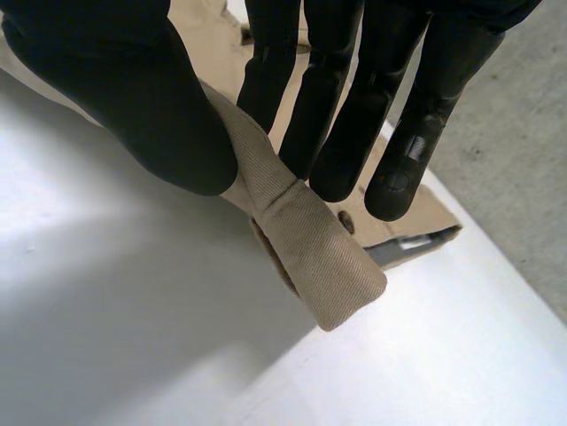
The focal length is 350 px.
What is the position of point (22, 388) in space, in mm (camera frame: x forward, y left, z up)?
(111, 83, -57)

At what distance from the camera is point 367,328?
234mm

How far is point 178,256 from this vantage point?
17.5cm

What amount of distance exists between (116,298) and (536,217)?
632 mm

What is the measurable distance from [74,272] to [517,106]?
0.635 metres

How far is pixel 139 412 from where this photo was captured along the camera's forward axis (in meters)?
0.126

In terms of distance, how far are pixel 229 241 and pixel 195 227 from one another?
21 millimetres

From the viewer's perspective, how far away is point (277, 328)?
0.187 metres

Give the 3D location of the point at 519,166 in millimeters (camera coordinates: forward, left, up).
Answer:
(555, -384, 70)

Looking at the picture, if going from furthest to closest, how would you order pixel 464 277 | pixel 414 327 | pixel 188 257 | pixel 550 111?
1. pixel 550 111
2. pixel 464 277
3. pixel 414 327
4. pixel 188 257

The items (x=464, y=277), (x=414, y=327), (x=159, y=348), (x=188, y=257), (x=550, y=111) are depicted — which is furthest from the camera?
(x=550, y=111)

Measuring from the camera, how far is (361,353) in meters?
0.216

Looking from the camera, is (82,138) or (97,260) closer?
(97,260)

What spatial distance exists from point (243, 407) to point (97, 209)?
112mm

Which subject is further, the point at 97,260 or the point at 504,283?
the point at 504,283

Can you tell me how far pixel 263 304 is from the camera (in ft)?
0.624

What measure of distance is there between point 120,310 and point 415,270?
273 mm

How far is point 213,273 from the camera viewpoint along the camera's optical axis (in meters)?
0.181

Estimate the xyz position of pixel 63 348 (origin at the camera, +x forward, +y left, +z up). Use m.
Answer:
(0.123, 0.077, -0.049)

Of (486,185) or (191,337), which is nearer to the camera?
(191,337)

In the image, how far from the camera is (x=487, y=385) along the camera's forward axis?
0.285 meters

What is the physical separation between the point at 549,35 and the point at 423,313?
0.487 metres

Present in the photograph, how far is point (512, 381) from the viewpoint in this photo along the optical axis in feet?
1.040
